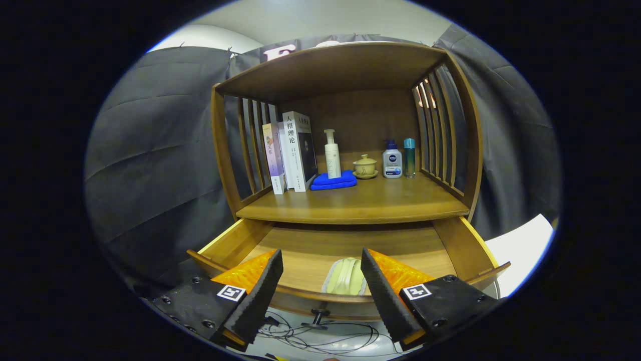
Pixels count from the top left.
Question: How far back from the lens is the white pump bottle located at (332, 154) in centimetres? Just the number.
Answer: 50.6

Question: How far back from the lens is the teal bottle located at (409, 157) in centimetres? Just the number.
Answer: 46.5

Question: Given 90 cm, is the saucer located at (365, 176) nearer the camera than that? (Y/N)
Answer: Y

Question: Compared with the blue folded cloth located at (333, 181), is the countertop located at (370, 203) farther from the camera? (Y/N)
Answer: N

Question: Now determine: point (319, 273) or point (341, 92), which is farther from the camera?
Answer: point (341, 92)

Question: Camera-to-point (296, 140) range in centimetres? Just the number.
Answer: 43.3

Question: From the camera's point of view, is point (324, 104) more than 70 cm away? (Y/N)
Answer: N

